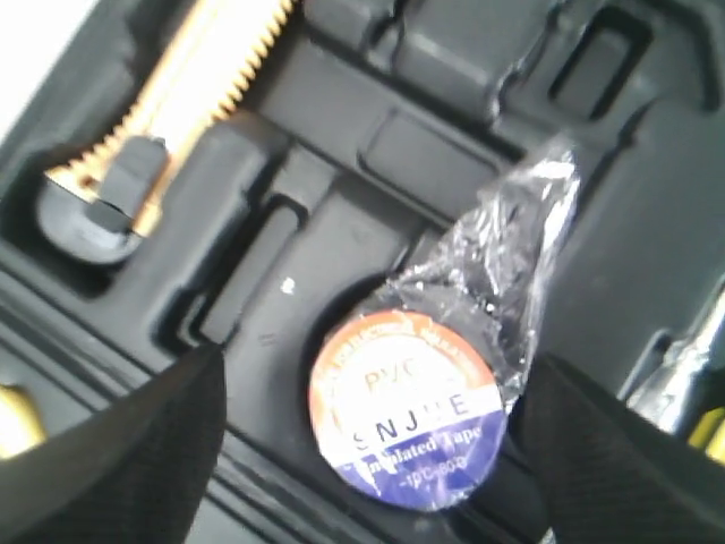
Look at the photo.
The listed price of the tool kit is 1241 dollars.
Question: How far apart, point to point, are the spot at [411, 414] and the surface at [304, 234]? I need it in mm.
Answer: about 54 millimetres

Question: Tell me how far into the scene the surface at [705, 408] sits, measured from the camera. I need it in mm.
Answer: about 149 millimetres

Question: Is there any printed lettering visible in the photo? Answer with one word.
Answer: Yes

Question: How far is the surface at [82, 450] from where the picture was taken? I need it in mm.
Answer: about 74 millimetres

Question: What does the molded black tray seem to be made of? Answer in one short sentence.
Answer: It seems to be made of plastic.

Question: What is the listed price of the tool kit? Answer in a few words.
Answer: 1241 dollars

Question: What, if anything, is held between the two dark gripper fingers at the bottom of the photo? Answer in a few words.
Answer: Nothing

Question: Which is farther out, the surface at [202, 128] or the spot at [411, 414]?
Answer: the surface at [202, 128]

